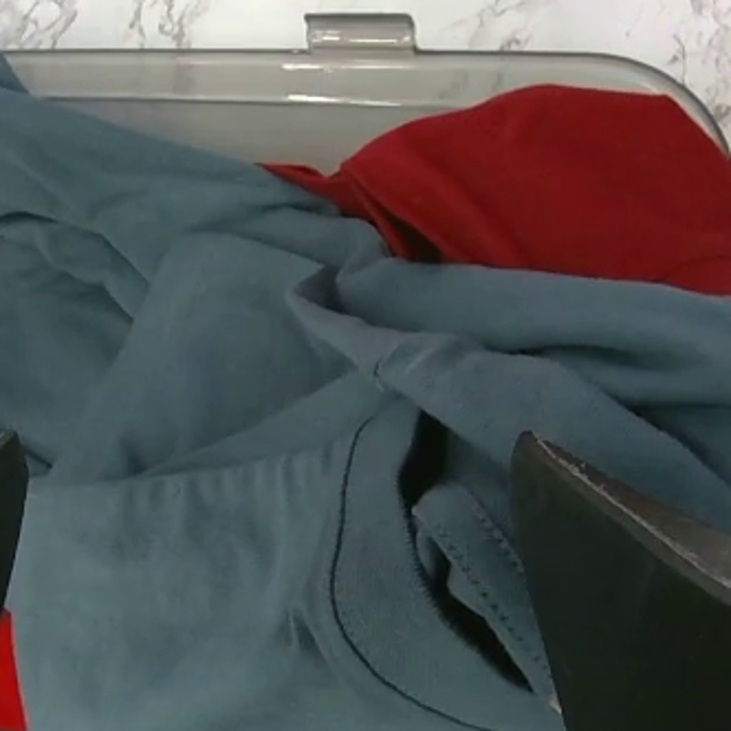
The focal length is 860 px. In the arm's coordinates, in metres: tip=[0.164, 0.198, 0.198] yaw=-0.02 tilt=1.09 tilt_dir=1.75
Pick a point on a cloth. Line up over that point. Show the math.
Cloth: pixel (331, 472)
Going straight down, the gripper lands at: (344, 470)
Gap right in the image ≈ -0.005 m
Gap up in the image ≈ 0.000 m
Image right, in the arm's axes = (cos(yaw), sin(yaw)) = (cos(-0.02), sin(-0.02)) = (1.000, -0.020)
Image up, in the arm's axes = (-sin(yaw), cos(yaw)) = (0.020, 1.000)
Move = gap right × image right + gap up × image up = -0.005 × (1.000, -0.020) + 0.000 × (0.020, 1.000) = (-0.005, 0.000) m
Goal = tip + move = (0.164, 0.198) + (-0.005, 0.000) = (0.159, 0.198) m
Length of the move = √((-0.005)² + 0.000²) = 0.005 m
Lined up before the move (within 0.02 m)? 0.005 < 0.02, so yes
